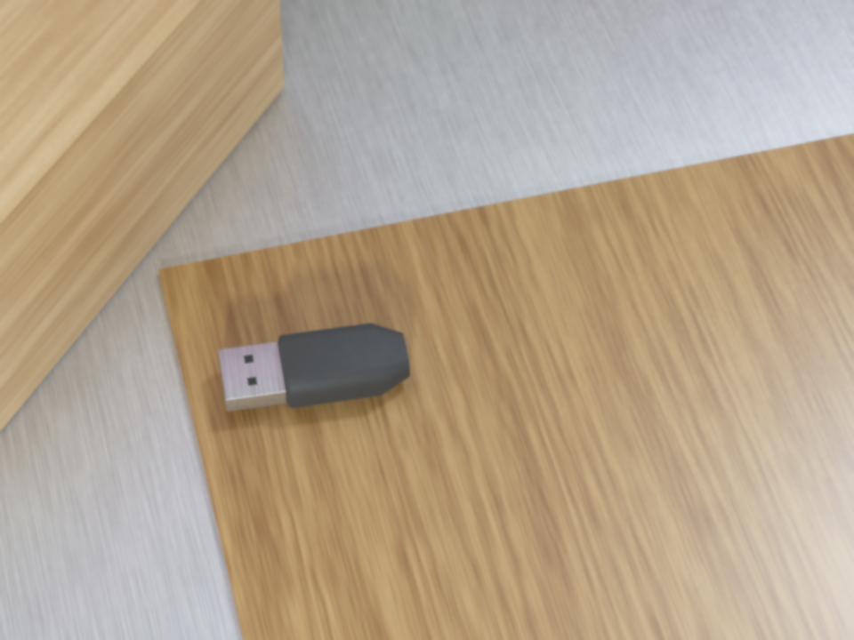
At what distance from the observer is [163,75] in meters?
0.351

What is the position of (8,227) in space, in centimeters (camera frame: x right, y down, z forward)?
(-7.4, -1.6, 32.2)

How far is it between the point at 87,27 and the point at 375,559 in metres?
0.115

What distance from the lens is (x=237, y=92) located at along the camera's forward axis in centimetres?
38.5

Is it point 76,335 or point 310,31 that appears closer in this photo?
point 76,335

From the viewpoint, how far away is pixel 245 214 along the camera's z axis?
15.22 inches

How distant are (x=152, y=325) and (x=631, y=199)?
4.14 inches

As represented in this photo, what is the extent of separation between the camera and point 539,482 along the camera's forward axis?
34.9 cm

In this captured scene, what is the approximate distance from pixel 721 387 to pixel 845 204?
0.057m

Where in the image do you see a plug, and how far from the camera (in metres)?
(315, 367), 0.352 metres

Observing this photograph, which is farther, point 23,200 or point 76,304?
point 76,304

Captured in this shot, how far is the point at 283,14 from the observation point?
0.421 meters

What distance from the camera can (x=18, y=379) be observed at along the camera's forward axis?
351 mm

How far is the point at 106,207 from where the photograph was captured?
1.159 ft

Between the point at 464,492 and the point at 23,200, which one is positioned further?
the point at 464,492

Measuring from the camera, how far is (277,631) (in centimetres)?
33.0

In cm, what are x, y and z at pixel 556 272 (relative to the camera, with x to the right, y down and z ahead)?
(2.7, -1.0, 37.8)

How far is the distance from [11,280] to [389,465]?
7.9 cm
